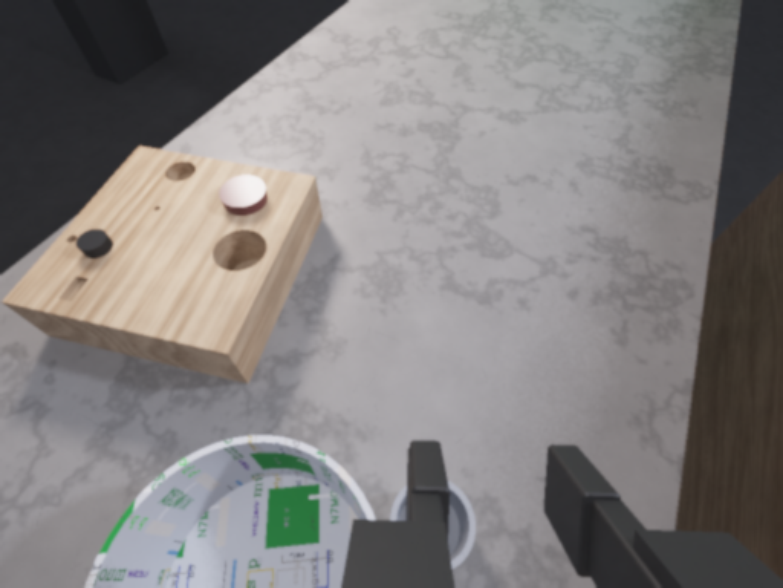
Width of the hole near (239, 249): 42mm
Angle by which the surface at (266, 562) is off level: 0 deg
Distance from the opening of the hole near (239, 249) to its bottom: 39mm
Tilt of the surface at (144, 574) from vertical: 3 deg
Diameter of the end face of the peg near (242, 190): 38mm
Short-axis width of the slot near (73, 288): 11mm
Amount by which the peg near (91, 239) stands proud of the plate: 10mm
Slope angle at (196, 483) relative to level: 87 deg
